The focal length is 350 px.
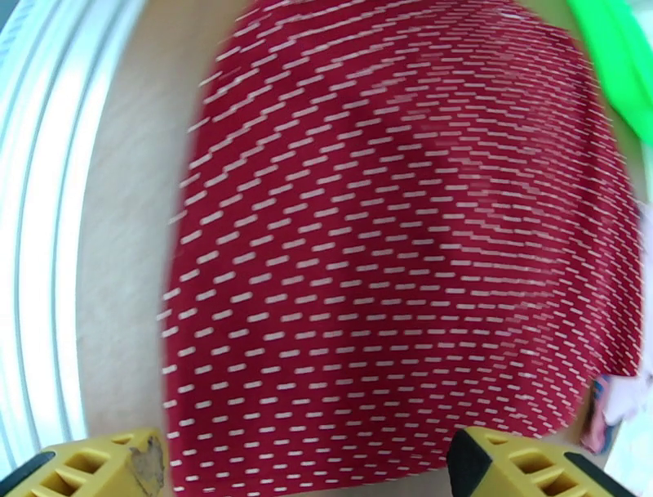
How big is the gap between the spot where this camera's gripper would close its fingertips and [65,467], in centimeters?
7.3

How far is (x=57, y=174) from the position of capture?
133mm

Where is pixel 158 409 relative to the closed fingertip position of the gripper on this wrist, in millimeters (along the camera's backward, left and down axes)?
(-69, 87, 24)

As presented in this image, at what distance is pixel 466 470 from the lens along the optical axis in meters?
0.079

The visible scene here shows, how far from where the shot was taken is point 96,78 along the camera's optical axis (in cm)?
13.2

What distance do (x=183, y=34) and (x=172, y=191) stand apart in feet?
0.306

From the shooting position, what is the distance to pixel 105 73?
134mm

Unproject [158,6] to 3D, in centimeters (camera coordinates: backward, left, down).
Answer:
(-13.5, 9.4, -15.8)

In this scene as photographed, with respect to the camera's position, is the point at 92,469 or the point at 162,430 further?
the point at 162,430

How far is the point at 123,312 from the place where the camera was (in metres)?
0.151

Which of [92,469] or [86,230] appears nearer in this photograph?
[92,469]

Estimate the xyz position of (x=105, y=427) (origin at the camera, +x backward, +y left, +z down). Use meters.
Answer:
(-0.150, 0.120, 0.087)

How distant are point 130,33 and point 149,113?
0.060 meters

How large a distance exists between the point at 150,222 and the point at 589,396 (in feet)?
1.486

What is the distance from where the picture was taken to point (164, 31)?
5.49 inches

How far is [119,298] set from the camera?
0.150 meters

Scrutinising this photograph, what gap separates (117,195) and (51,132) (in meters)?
0.062

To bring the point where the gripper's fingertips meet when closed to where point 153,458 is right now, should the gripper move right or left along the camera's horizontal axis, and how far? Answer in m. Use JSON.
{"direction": "left", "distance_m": 0.048}

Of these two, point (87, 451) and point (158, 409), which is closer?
point (87, 451)

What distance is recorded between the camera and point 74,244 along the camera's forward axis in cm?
14.1

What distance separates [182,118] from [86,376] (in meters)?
0.145

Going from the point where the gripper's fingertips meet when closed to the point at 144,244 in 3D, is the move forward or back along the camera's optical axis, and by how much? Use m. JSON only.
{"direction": "forward", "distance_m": 0.062}

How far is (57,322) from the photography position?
5.52 inches

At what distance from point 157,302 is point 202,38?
144 mm

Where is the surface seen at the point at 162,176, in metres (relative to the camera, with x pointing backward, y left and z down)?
(-0.151, 0.076, -0.047)
